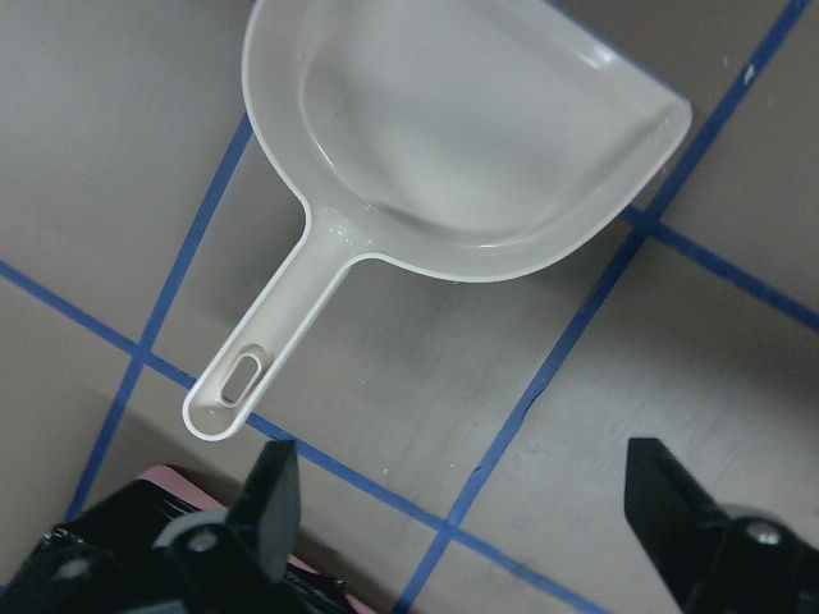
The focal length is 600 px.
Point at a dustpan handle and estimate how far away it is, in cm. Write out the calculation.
Position in the image: (223, 397)
Edge pixels: (196, 435), (346, 224)
Size in pixels = √((346 − 196)² + (435 − 224)²) = 259 px
Real size ≈ 13.5 cm
Distance from the camera = focal length × real size / size in pixels = 600 × 13.5 / 259 = 31.3 cm
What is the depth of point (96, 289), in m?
0.400
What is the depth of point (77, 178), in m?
0.387
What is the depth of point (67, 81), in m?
0.375
